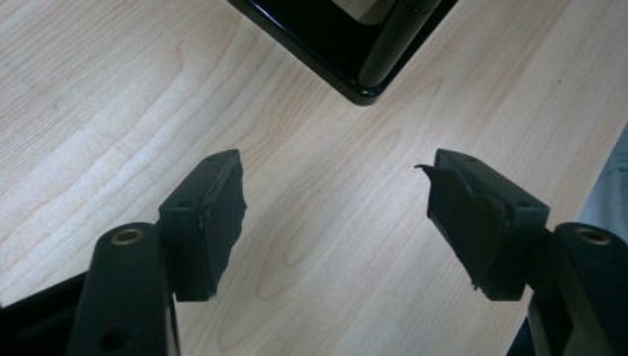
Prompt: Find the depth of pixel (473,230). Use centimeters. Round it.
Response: 8 centimeters

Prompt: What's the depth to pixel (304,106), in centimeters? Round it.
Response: 19 centimeters

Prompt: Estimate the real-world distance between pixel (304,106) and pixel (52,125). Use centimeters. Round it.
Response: 14 centimeters

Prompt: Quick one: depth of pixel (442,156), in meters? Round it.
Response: 0.10 meters

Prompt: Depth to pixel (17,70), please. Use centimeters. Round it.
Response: 17 centimeters

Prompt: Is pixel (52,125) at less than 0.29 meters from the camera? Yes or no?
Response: yes

